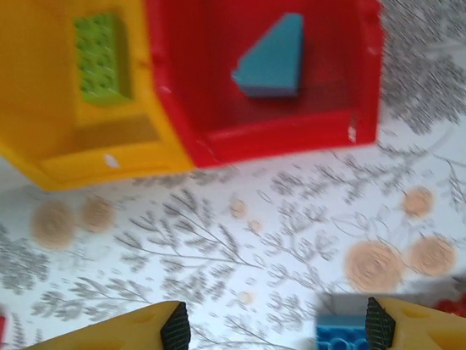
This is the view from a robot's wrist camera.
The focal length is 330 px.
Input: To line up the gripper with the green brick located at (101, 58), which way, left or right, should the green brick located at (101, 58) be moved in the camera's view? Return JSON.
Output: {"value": "right"}
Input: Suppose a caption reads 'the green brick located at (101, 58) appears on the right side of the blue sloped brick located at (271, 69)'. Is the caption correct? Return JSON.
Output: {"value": "no"}
